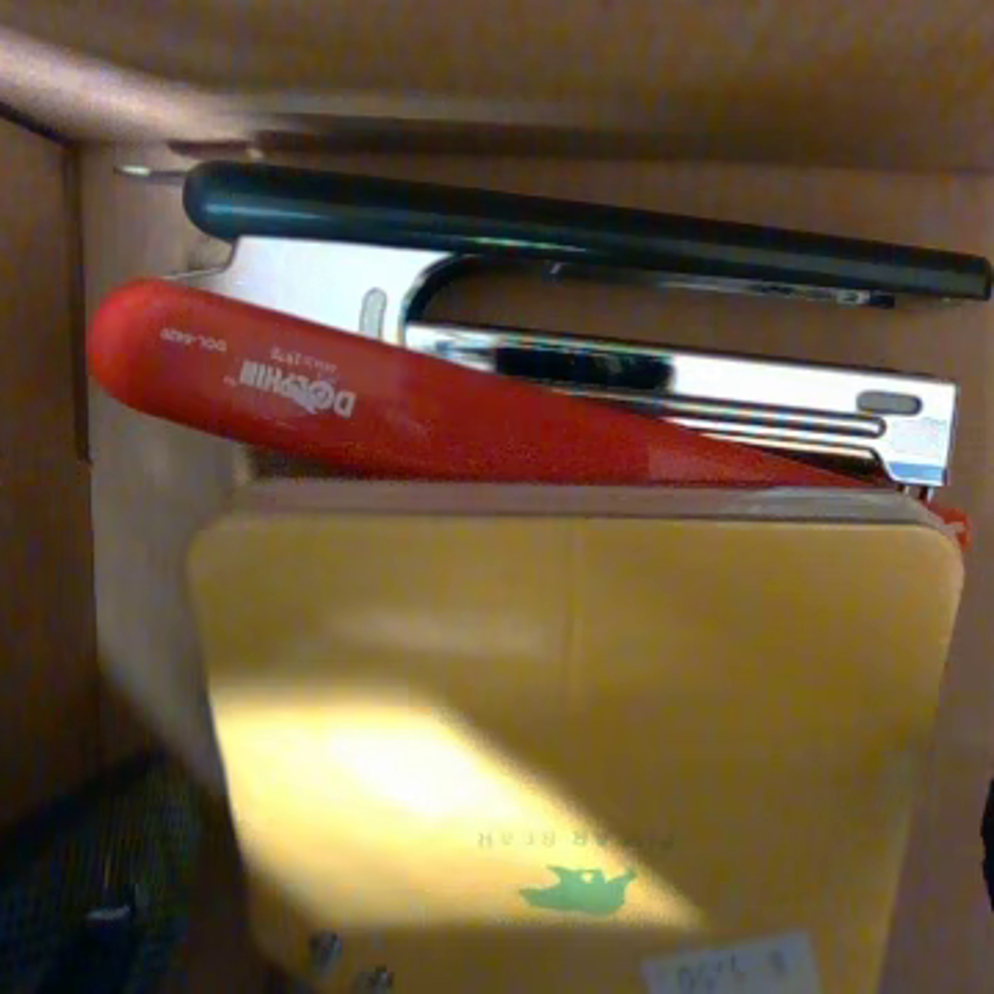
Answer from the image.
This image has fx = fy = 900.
Q1. How do I reposition the tool tip sideways and up or down so it's aimed at the stapler near (354, 244)?
A1. left: 2.5 cm, up: 5.4 cm

Q2. From the fingertips, how far forward (along the gripper axis) is the stapler near (354, 244)?
A2. roughly 3.3 cm

